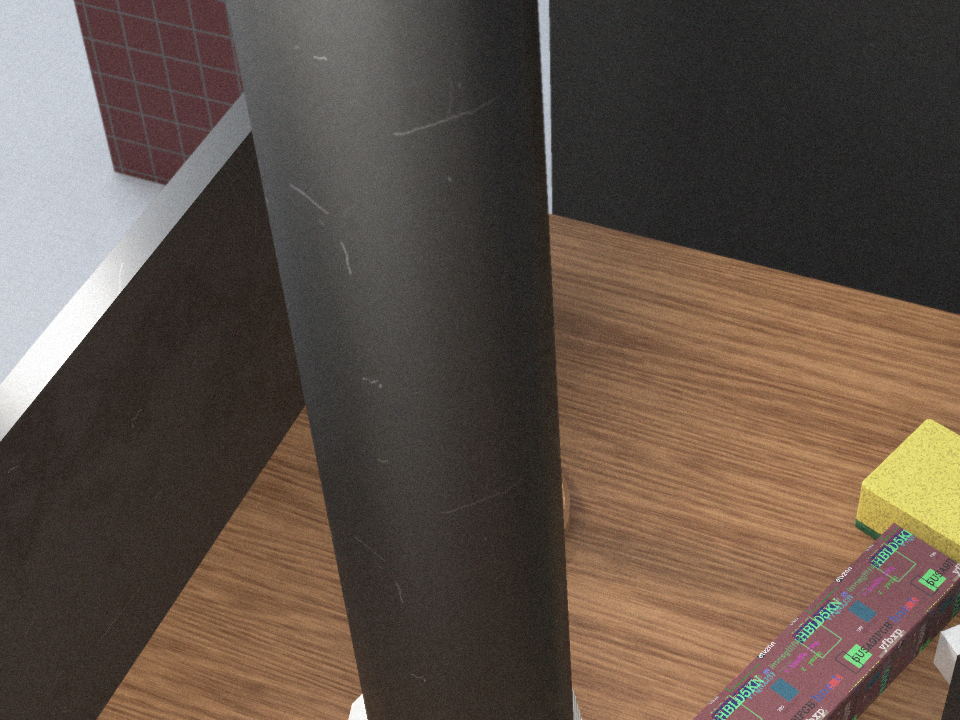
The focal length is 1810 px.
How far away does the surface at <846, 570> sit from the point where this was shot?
Roughly 97.1 centimetres.
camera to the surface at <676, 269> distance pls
I'd say 119.8 centimetres.
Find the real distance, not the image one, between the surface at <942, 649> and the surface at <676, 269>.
Best guess: 34.2 centimetres.
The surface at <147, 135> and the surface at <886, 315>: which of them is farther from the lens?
That would be the surface at <147, 135>.
